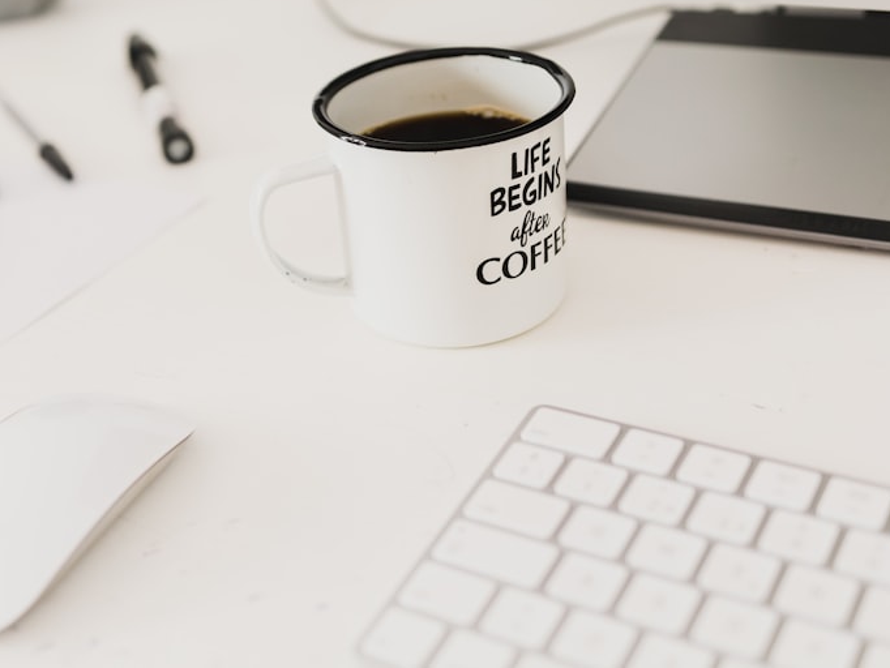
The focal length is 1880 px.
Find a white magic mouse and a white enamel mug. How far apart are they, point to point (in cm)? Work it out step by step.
White magic mouse: pixel (18, 510), depth ~ 54.9 cm
White enamel mug: pixel (443, 196), depth ~ 59.1 cm
Gap in the image plane ~ 15.7 cm
Depth gap = 59.1 - 54.9 = 4.2 cm
Total distance = sqrt(gap in the image plane**2 + depth gap**2) = sqrt(15.7**2 + 4.2**2) = 16.3 cm
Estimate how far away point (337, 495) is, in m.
0.569
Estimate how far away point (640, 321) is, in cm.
62.2
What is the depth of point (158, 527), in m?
0.567
